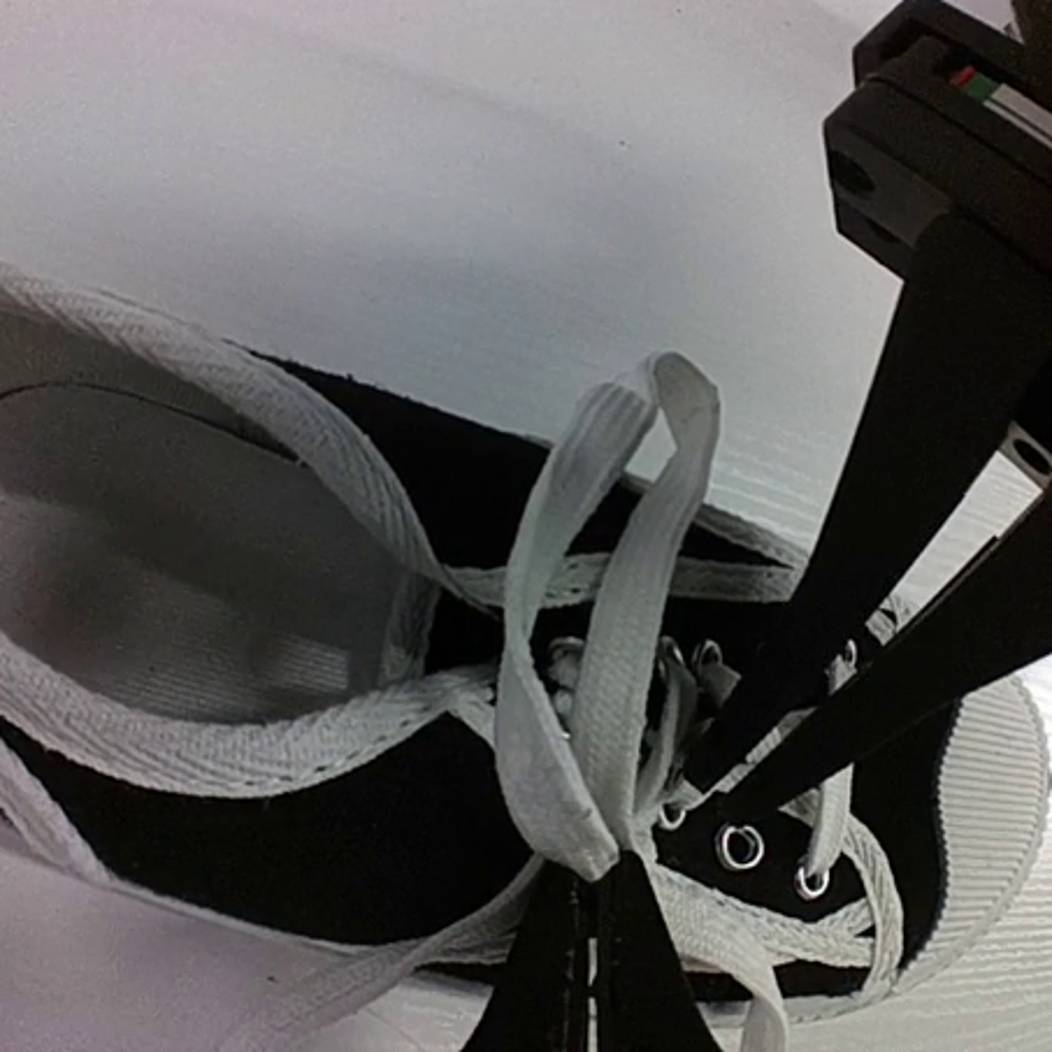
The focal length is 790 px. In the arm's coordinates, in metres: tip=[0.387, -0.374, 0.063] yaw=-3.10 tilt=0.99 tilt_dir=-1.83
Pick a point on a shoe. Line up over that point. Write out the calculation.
Shoe: at (305, 656)
Spot straight below the gripper: (477, 879)
Error right in the image ≈ -0.039 m
Error up in the image ≈ 0.032 m
Image right, in the arm's axes = (cos(yaw), sin(yaw)) = (cos(-3.10), sin(-3.10)) = (-0.999, -0.042)
Image up, in the arm's axes = (-sin(yaw), cos(yaw)) = (0.042, -0.999)
Move = error right × image right + error up × image up = -0.039 × (-0.999, -0.042) + 0.032 × (0.042, -0.999) = (0.040, -0.030) m
Goal = tip + move = (0.387, -0.374) + (0.040, -0.030) = (0.427, -0.404) m
Length of the move = √(0.040² + (-0.030)²) = 0.050 m
Lined up before moving (within 0.02 m)? 0.050 ≥ 0.02, so no
